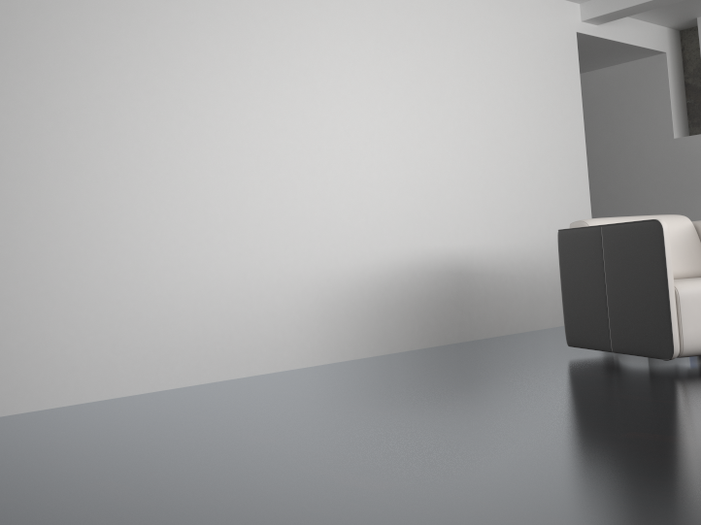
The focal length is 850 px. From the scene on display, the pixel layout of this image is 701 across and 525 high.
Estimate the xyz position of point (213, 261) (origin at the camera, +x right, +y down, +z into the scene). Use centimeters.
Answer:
(-70, -1, 437)

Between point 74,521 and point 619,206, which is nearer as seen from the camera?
point 74,521

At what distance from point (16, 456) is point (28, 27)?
6.48ft

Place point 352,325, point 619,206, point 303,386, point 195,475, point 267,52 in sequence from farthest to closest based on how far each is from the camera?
point 619,206
point 352,325
point 267,52
point 303,386
point 195,475

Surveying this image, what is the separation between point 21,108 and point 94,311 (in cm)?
97

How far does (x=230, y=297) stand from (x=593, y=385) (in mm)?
1885

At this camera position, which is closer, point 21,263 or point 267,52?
point 21,263

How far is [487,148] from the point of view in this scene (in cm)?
585

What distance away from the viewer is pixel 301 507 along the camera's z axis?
78.6 inches

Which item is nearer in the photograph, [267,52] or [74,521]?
[74,521]

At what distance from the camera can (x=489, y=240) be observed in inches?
229

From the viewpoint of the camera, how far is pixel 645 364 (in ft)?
13.1

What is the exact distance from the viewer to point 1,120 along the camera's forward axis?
3.69m

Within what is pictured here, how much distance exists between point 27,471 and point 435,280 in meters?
3.27

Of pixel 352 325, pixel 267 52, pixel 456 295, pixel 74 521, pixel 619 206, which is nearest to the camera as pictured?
pixel 74 521

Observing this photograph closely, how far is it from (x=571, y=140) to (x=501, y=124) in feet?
2.76

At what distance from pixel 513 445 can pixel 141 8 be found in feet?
9.37

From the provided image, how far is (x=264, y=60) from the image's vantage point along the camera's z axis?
15.2 feet

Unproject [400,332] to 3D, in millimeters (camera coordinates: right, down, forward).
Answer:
(302, 419, 5212)

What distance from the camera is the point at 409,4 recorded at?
5.40 m

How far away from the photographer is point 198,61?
14.3ft

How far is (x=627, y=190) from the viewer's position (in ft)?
26.0

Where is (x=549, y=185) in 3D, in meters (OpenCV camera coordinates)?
(1.47, -0.57, 6.28)
